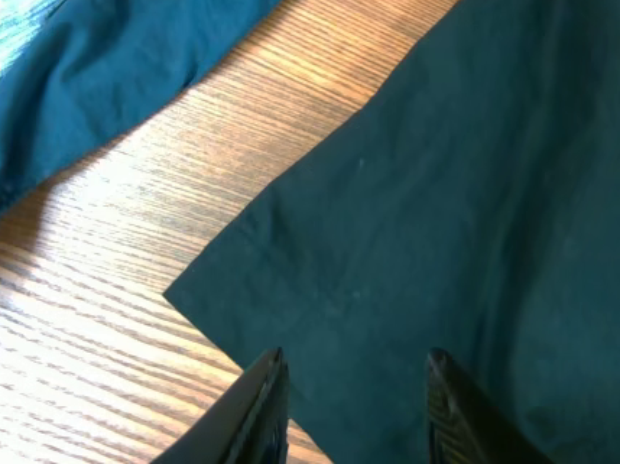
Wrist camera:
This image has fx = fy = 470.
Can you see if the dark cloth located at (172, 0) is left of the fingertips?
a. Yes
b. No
a
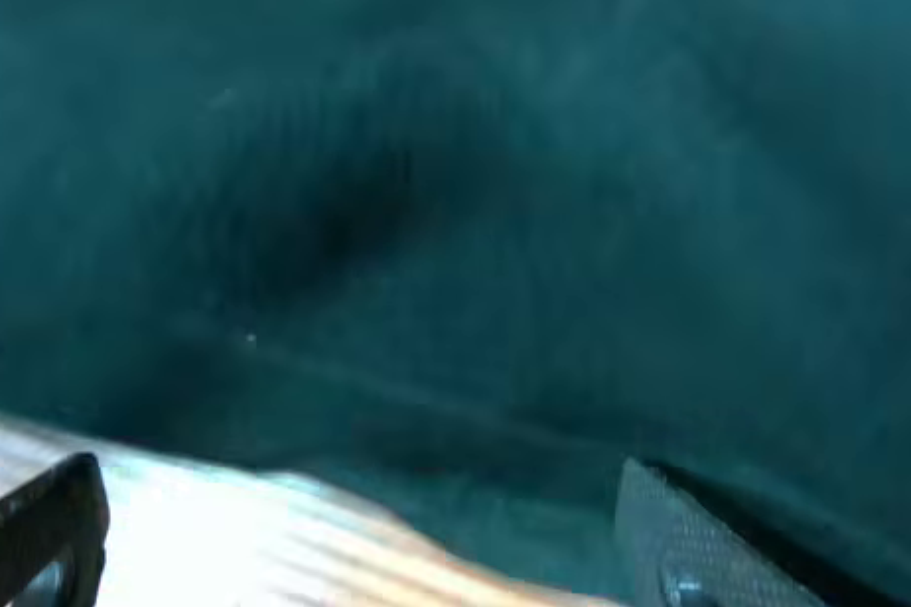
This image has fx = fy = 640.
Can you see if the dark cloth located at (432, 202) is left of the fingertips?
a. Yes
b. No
b
